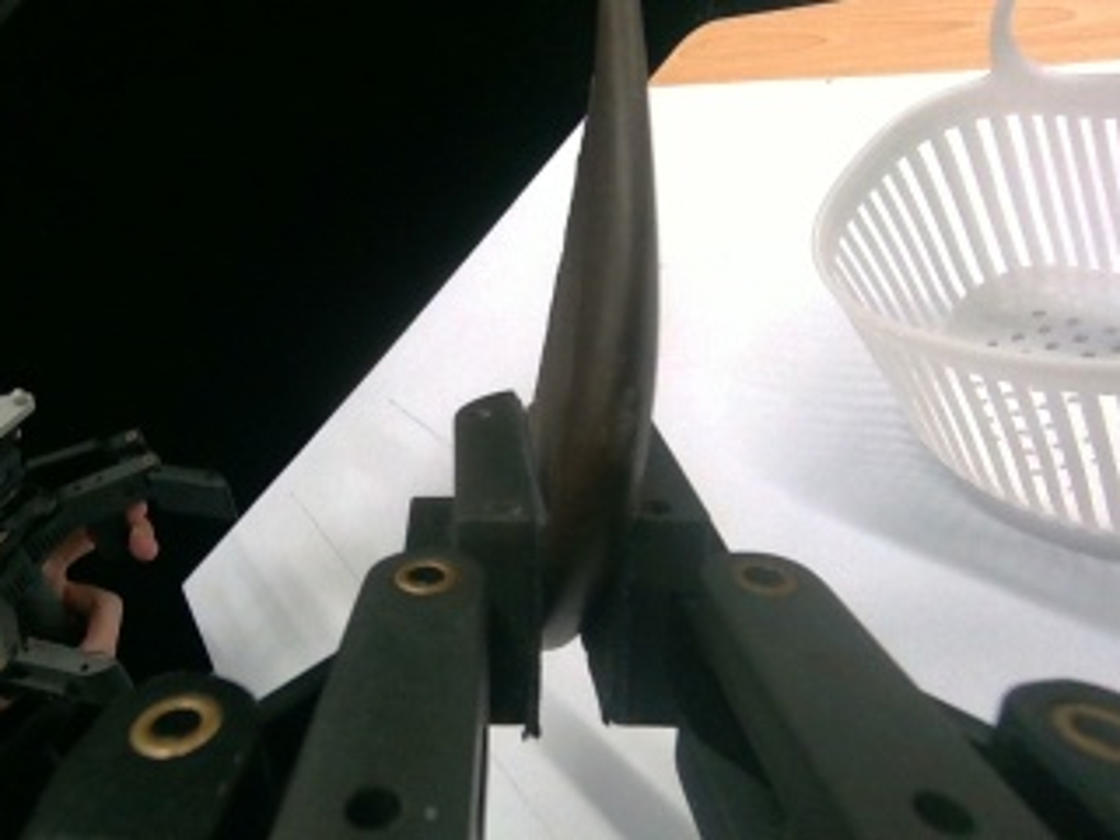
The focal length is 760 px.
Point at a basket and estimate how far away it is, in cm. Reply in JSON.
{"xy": [1020, 218], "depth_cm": 26.1}
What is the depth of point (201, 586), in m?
0.548
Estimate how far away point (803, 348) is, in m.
0.336
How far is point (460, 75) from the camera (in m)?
1.188
